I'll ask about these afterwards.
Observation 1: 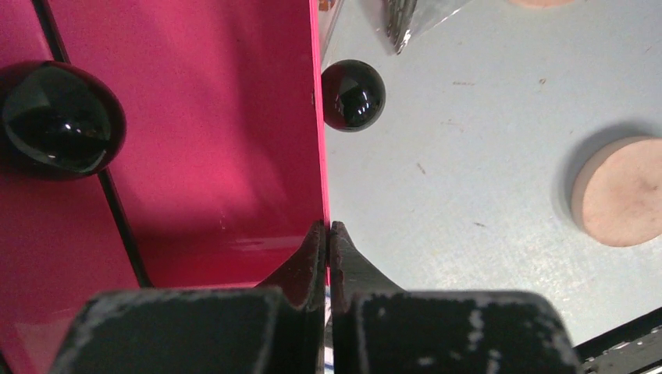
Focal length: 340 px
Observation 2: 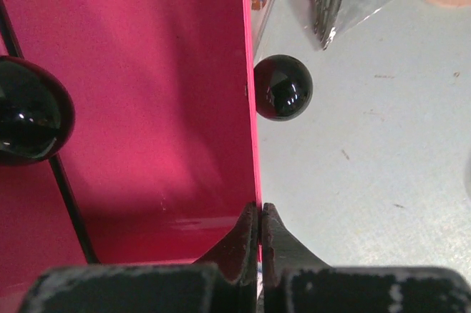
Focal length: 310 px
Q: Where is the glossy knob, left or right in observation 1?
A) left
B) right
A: A
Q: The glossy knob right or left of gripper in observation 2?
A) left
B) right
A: A
